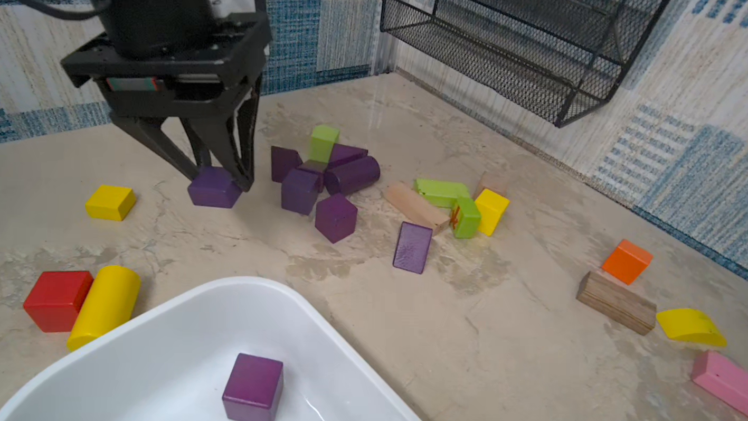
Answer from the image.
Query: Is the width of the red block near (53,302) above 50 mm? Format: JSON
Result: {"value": false}
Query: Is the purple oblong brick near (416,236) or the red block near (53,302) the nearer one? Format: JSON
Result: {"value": "red block"}
